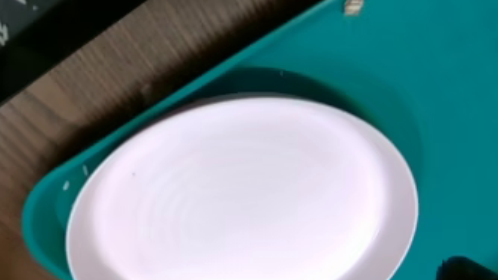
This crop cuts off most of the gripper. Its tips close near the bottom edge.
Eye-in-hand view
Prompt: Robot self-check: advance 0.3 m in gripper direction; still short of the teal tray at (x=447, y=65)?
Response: nope

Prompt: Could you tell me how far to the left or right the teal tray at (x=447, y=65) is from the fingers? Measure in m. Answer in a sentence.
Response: The arm's lateral step to align the jaws with the teal tray at (x=447, y=65) is 0.121 m to the right.

